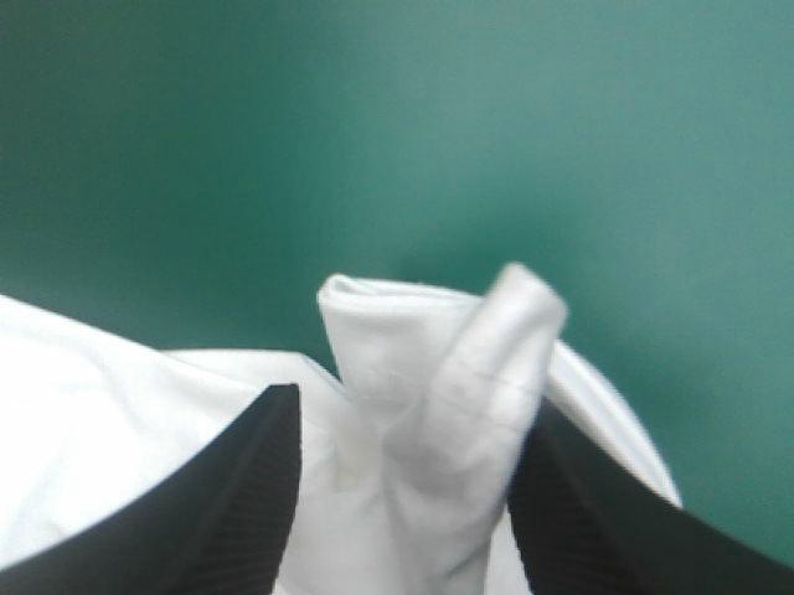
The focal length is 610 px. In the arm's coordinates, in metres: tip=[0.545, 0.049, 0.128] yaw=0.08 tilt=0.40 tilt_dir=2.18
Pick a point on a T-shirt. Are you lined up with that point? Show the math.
T-shirt: pixel (422, 336)
Going straight down, the gripper lands at: (402, 429)
Gap right in the image ≈ 0.002 m
Gap up in the image ≈ 0.018 m
Image right, in the arm's axes = (cos(yaw), sin(yaw)) = (cos(0.08), sin(0.08)) = (0.997, 0.080)
Image up, in the arm's axes = (-sin(yaw), cos(yaw)) = (-0.080, 0.997)
Move = gap right × image right + gap up × image up = 0.002 × (0.997, 0.080) + 0.018 × (-0.080, 0.997) = (0.001, 0.018) m
New position = tip + move = (0.545, 0.049) + (0.001, 0.018) = (0.546, 0.067) m
Length of the move = √(0.001² + 0.018²) = 0.018 m
Lined up (within 0.02 m)? 0.018 < 0.02, so yes
